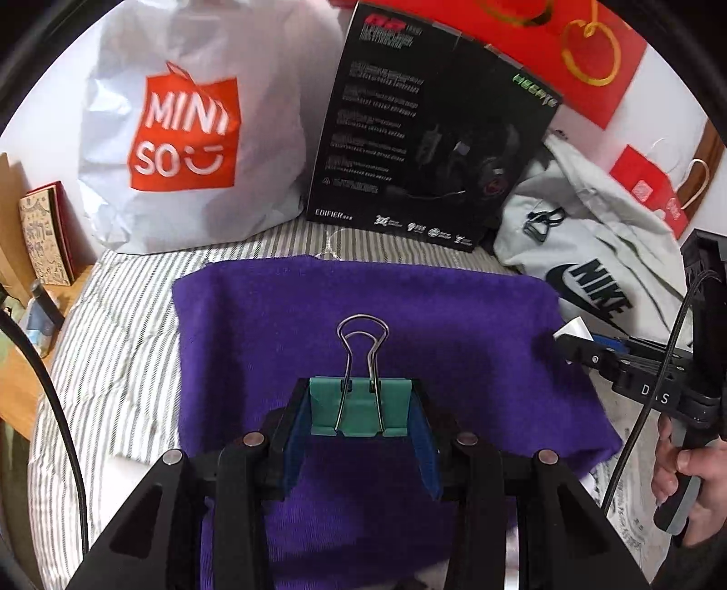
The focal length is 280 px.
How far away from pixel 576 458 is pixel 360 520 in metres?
0.21

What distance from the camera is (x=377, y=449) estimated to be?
6.40 inches

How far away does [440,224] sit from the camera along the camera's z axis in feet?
0.96

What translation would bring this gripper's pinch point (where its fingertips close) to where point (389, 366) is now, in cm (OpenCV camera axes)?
(2.2, 0.2, 7.0)

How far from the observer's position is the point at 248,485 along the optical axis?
5.4 cm

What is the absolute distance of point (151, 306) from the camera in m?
0.18

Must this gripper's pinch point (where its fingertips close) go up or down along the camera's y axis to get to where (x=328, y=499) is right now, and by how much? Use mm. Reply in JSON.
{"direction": "down", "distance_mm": 73}

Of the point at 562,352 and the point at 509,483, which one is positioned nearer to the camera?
the point at 509,483

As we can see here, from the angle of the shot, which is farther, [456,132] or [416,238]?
[416,238]

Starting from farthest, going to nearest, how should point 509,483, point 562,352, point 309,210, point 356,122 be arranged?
point 309,210, point 356,122, point 562,352, point 509,483

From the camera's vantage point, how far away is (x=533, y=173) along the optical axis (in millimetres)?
239

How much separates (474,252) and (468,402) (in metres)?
0.21

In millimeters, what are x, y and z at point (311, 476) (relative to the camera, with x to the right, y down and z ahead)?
(-28, 95, 143)

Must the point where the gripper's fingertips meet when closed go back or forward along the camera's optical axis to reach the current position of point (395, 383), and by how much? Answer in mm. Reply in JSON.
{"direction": "back", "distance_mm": 22}

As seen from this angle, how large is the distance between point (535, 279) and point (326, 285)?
228 millimetres

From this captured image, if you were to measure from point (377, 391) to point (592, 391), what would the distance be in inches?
9.61

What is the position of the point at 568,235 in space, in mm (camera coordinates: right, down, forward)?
(246, -95, 251)

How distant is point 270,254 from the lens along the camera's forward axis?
9.67 inches

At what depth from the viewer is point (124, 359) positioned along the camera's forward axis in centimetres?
15.3

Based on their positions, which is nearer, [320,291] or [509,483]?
[509,483]

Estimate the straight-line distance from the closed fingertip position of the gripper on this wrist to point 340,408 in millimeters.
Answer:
25

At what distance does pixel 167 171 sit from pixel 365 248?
20.1 centimetres

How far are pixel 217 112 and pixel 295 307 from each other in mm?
145

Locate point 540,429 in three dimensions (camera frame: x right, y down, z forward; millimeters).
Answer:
(160, 101, 195)

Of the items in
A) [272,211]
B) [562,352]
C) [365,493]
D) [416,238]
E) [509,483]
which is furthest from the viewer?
[416,238]

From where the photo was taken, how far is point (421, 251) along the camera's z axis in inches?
11.97

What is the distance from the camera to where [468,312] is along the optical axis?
0.25 metres
